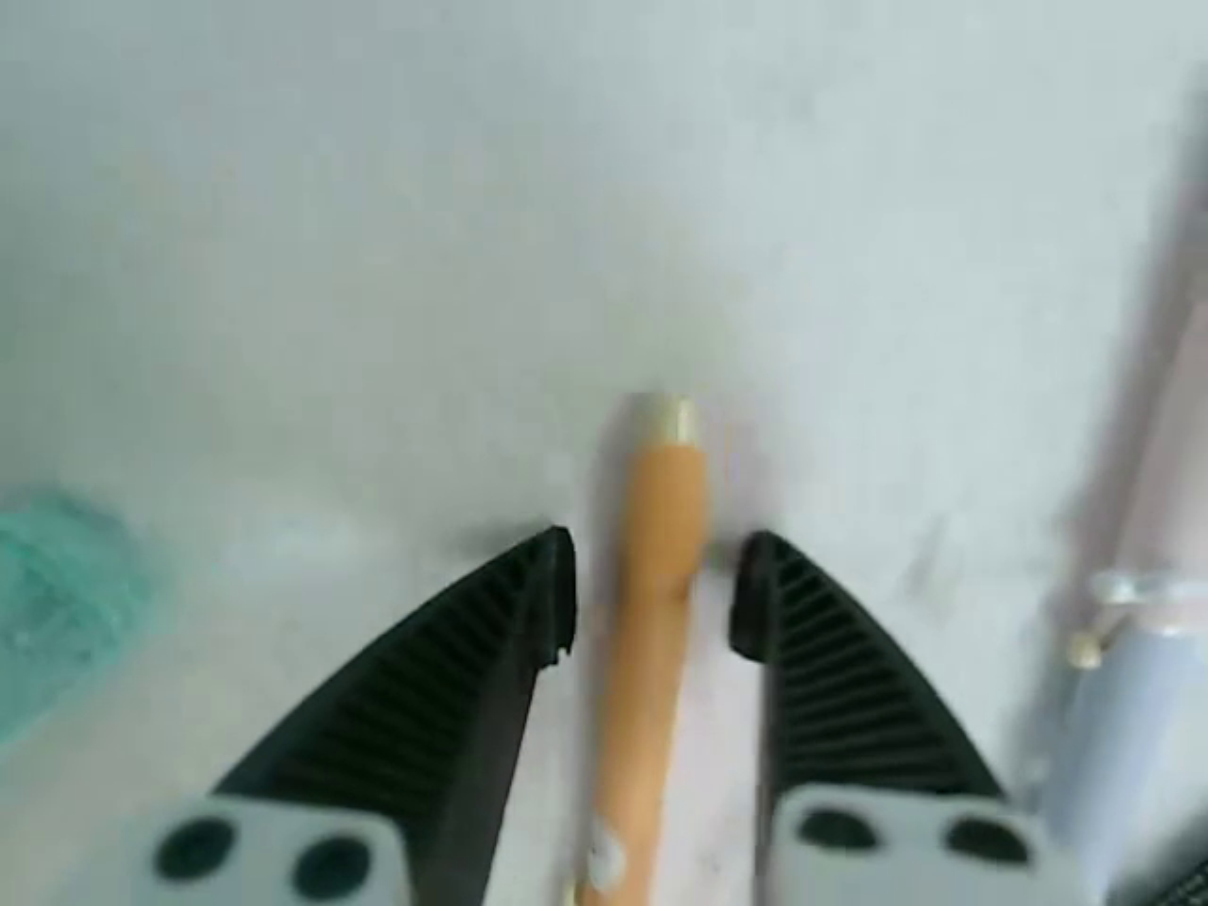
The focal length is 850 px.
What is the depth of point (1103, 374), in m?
0.115
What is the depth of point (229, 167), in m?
0.105
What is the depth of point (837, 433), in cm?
11.8
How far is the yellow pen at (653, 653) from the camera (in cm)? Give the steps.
Actual span ≈ 1.2 cm
Opposite edges: (607, 648), (686, 658)
Span in pixels = √((686 - 607)² + (658 - 648)²) = 80 px
Depth = focal length · actual span / span in pixels = 850 · 1.2 / 80 = 12.8 cm
